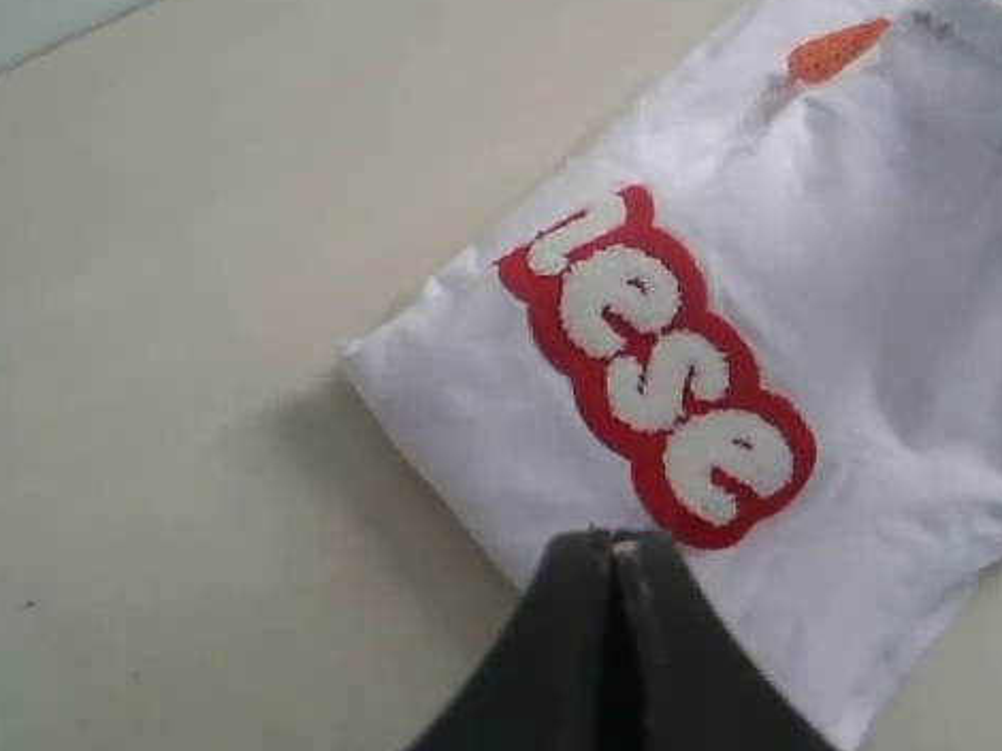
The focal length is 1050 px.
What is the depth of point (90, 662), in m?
0.367
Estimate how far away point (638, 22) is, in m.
0.498
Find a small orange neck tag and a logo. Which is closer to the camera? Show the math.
Small orange neck tag: at (819, 58), depth ≈ 48.1 cm
Logo: at (719, 451), depth ≈ 38.2 cm
Comparison: 38.2 < 48.1
Closer: logo
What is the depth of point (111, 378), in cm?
41.0
